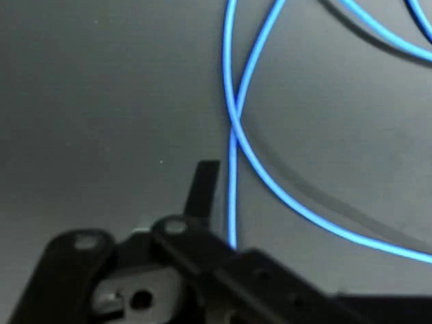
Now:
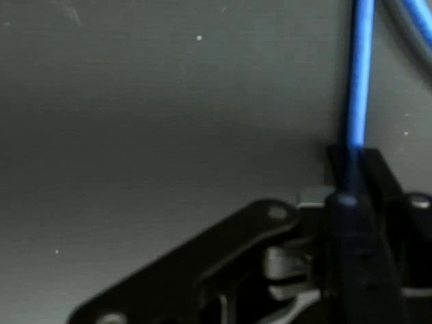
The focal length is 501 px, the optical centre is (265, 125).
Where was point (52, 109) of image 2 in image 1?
[100, 188]
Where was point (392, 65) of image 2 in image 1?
[248, 177]
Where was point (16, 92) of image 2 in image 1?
[86, 180]
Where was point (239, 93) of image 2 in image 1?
[181, 185]
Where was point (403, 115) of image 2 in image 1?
[254, 199]
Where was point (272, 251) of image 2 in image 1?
on the gripper
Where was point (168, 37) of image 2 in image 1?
[152, 161]
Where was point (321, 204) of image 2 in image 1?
on the gripper
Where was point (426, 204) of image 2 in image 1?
on the gripper
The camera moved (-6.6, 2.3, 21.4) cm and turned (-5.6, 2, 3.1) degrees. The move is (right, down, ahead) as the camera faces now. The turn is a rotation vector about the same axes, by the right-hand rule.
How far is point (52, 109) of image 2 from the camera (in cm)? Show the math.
Match in image 1: (100, 188)
Lens distortion: small
Corrected for the turn = (100, 188) rotated by (5.6, -2, -3.1) degrees = (84, 148)
Disparity in y = 148 - 109 = 39 px
Pixels from centre = 148 - 125 = 23 px
Depth = (focal length · move down - pixels from centre · move ahead) / disparity = (501 · 2.3 - 23 · 21.4) / 39 = (1152.3 - 492.2) / 39 = 660.1 / 39 = 16.9 cm
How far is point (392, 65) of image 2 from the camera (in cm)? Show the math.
Match in image 1: (248, 177)
Lens distortion: small
Corrected for the turn = (248, 177) rotated by (5.6, -2, -3.1) degrees = (232, 129)
Disparity in x = 232 - 392 = -160 px
Pixels from centre = 232 - 265 = -33 px
Depth = (focal length · move right - pixels from centre · move ahead) / disparity = (501 · (-6.6) - (-33) · 21.4) / (-160) = (-3306.6 - (-706.2)) / (-160) = -2600.4 / (-160) = 16.3 cm
